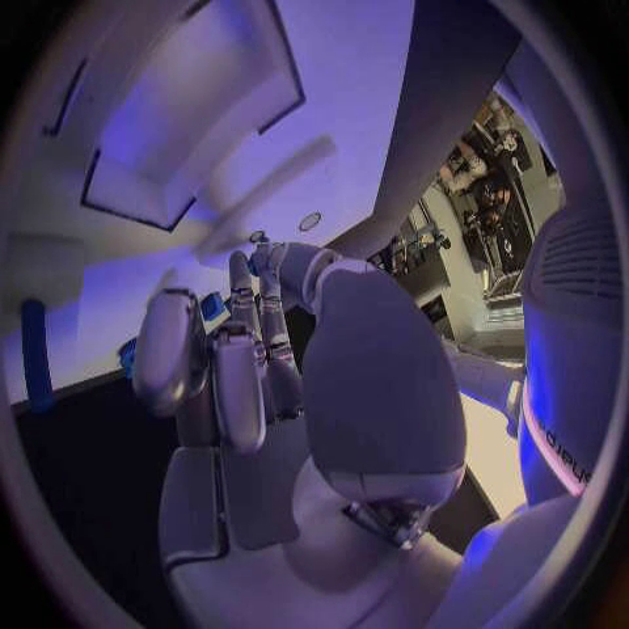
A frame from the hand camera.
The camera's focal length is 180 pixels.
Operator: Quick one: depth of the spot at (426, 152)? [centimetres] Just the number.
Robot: 13.8
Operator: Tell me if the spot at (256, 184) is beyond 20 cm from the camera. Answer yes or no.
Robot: no
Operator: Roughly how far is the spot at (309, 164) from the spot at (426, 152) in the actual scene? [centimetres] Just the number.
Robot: 15.2
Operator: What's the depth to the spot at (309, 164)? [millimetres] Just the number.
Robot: 93
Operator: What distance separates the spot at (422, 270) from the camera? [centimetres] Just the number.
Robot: 130.7
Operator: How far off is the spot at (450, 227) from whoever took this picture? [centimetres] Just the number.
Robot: 206.1
